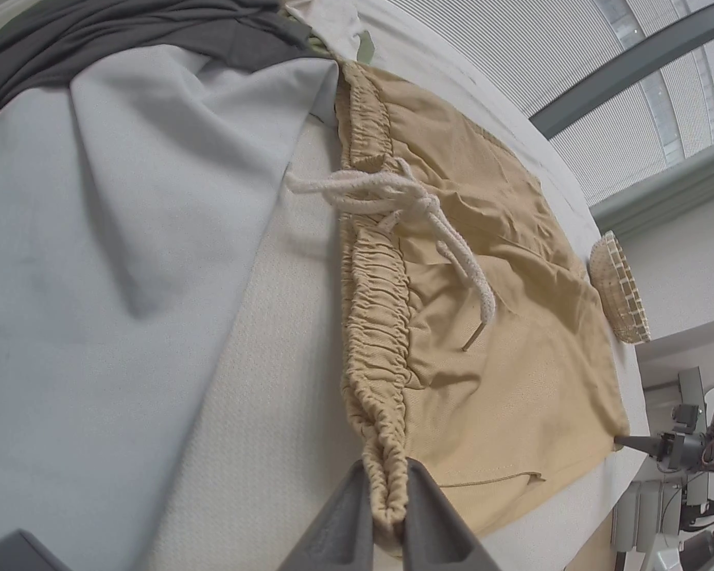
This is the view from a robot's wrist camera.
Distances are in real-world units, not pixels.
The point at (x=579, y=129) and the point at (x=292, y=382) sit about 170 centimeters from each other.
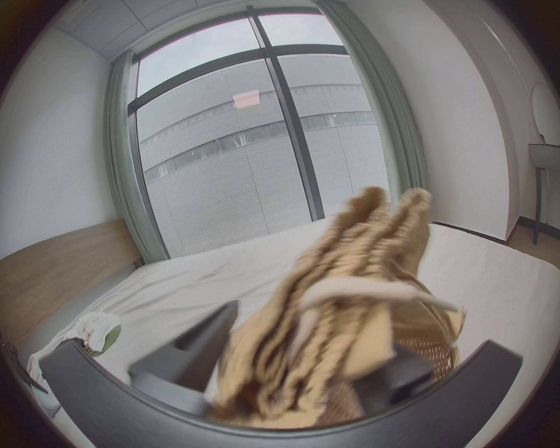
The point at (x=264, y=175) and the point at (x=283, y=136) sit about 36 centimeters from each other.
